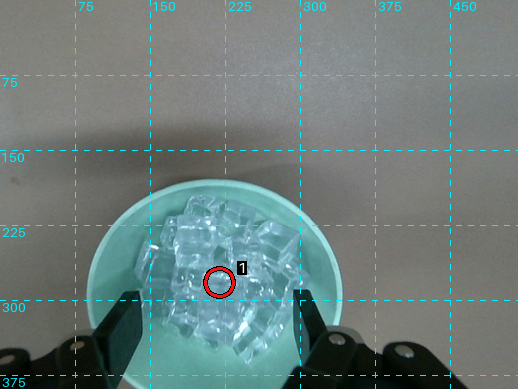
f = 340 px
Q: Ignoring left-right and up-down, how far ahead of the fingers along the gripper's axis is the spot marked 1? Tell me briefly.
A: 43 millimeters or so.
